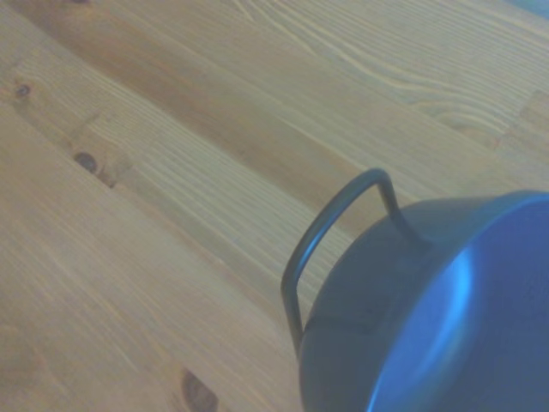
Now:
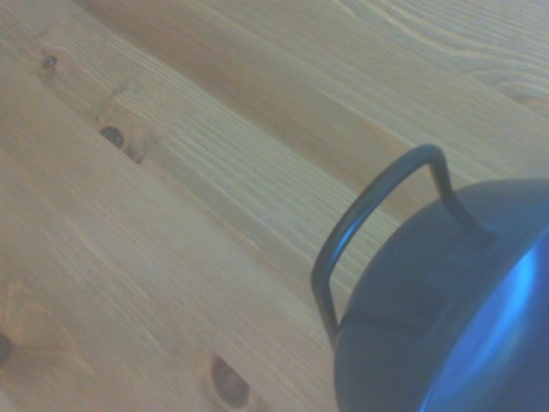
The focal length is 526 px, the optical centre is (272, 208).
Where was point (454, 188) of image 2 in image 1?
[399, 206]
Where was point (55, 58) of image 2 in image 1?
[28, 88]
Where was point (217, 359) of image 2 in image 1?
[187, 373]
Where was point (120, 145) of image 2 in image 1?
[93, 170]
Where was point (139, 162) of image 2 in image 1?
[112, 187]
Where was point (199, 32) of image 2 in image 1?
[168, 65]
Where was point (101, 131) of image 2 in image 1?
[74, 157]
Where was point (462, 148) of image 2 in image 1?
[410, 172]
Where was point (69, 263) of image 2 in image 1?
[43, 285]
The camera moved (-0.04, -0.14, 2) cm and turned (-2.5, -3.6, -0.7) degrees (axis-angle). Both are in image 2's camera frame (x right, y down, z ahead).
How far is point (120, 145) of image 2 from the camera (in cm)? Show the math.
In image 1: (93, 170)
Lens distortion: small
Corrected for the turn = (93, 170) rotated by (2.5, 3.6, 0.7) degrees = (129, 146)
Parallax in x = 129 - 120 = 9 px, too small to triangulate
Depth by eye ~ 30.8 cm
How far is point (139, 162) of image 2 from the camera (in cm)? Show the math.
In image 1: (112, 187)
Lens distortion: small
Corrected for the turn = (112, 187) rotated by (2.5, 3.6, 0.7) degrees = (147, 163)
Parallax in x = 147 - 139 = 8 px, too small to triangulate
Depth by eye ~ 30.1 cm
